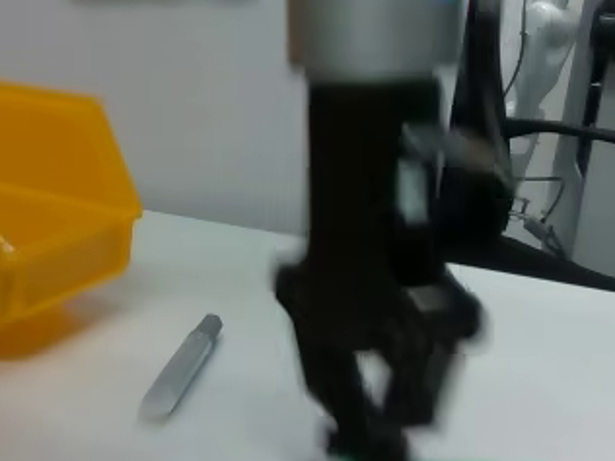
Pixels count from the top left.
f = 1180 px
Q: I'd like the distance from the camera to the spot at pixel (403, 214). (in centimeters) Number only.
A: 37.3
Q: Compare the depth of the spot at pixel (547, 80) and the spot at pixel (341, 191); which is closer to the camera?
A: spot at pixel (341, 191)
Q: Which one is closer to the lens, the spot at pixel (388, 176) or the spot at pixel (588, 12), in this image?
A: spot at pixel (388, 176)
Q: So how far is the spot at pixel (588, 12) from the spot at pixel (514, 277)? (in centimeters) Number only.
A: 171.0
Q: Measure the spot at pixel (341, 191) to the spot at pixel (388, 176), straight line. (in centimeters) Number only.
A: 1.5
